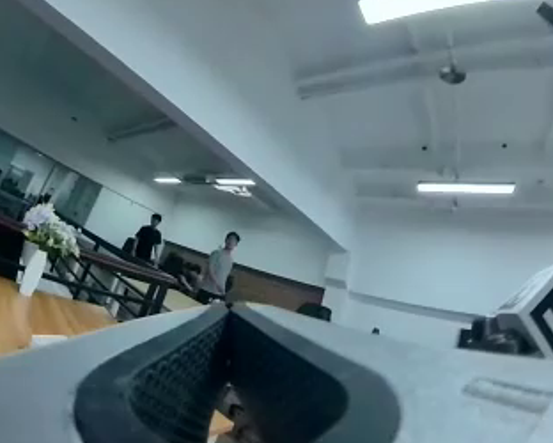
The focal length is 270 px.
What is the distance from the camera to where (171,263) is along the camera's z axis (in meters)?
6.119

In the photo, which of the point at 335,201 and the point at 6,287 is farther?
the point at 335,201

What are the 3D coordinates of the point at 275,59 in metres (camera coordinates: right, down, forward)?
(0.038, -1.793, 2.655)

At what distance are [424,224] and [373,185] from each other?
1157mm

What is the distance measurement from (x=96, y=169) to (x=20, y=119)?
226.0 cm

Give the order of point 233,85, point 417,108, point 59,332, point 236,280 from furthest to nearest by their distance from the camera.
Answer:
point 236,280
point 417,108
point 233,85
point 59,332

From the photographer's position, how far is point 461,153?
137.57 inches

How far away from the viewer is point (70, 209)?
18.561 feet

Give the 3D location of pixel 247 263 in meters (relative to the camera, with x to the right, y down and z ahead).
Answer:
(-0.648, 0.954, 6.100)

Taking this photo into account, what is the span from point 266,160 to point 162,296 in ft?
5.369

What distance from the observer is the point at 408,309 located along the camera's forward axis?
4.457 meters

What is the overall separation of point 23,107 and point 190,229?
5216 millimetres

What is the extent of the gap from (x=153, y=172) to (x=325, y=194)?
525.3 cm

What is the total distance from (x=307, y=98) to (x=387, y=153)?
1.685m

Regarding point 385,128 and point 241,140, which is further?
point 385,128

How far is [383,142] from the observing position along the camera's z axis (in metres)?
3.796

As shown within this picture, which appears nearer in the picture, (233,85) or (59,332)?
(59,332)

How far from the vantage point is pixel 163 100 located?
1.672 meters

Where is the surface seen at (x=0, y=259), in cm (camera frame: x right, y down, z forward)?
(-145.1, 27.8, 100.6)

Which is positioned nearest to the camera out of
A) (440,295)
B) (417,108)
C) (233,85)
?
(233,85)

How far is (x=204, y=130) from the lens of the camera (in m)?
1.980

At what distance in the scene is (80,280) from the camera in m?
2.680

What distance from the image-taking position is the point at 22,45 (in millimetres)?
2914
